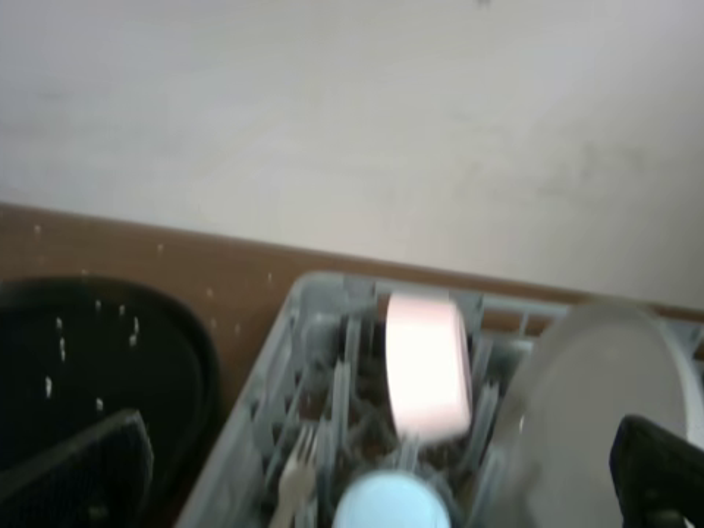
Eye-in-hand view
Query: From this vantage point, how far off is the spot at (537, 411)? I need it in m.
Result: roughly 0.347 metres
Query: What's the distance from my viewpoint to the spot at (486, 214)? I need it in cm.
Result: roughly 59.6 centimetres
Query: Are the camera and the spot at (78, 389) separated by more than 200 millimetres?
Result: yes
